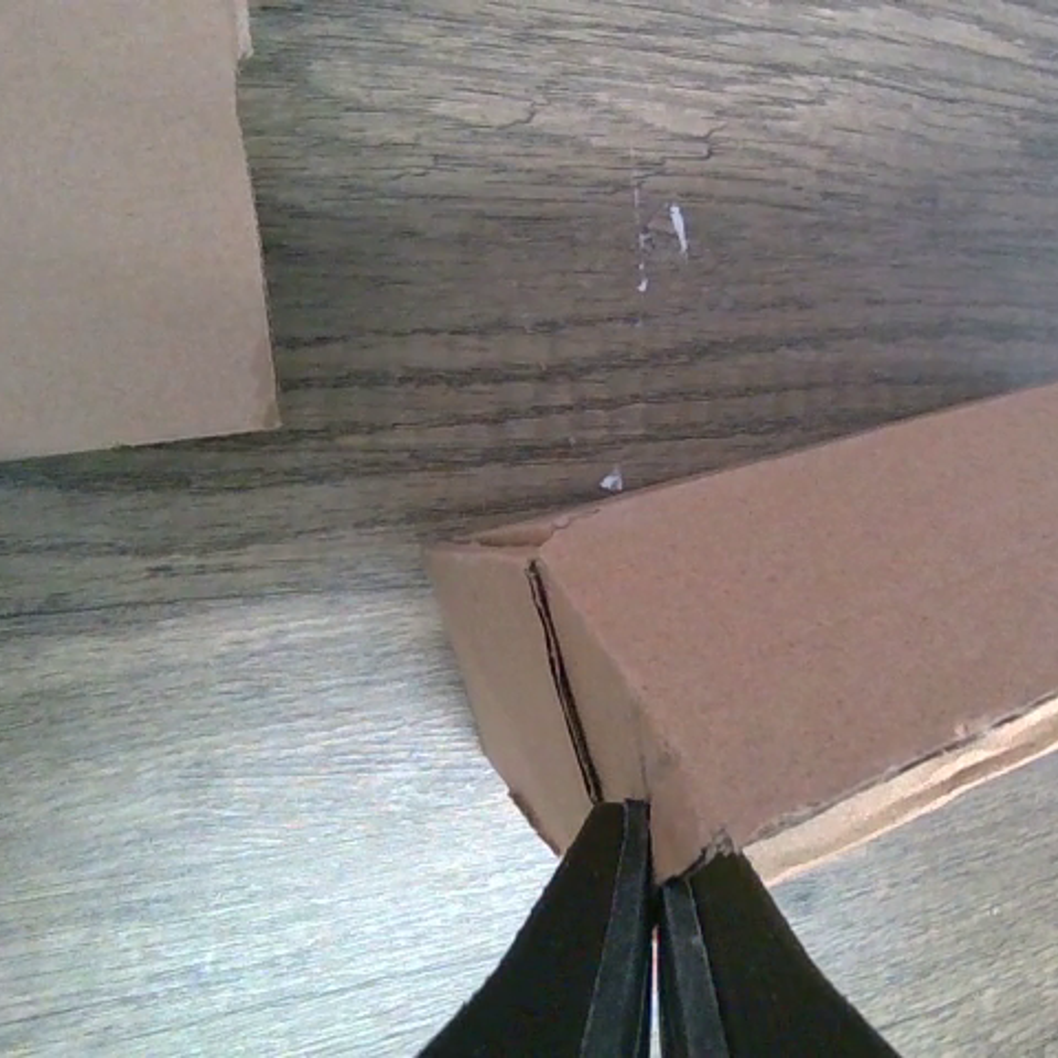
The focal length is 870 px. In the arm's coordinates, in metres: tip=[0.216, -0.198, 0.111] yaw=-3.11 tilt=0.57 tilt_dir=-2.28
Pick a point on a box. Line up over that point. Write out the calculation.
Box: at (759, 649)
Where the gripper would land: (556, 766)
Offset right in the image ≈ 0.013 m
Offset up in the image ≈ 0.022 m
Image right, in the arm's axes = (cos(yaw), sin(yaw)) = (cos(-3.11), sin(-3.11)) = (-1.000, -0.032)
Image up, in the arm's axes = (-sin(yaw), cos(yaw)) = (0.032, -1.000)
Move = offset right × image right + offset up × image up = 0.013 × (-1.000, -0.032) + 0.022 × (0.032, -1.000) = (-0.012, -0.022) m
Goal = tip + move = (0.216, -0.198) + (-0.012, -0.022) = (0.204, -0.220) m
Length of the move = √((-0.012)² + (-0.022)²) = 0.025 m
Lined up already (within 0.02 m)? 0.025 ≥ 0.02, so no
